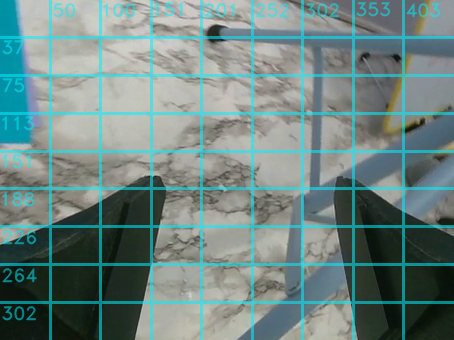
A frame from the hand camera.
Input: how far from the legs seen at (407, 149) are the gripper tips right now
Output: 12.1 cm
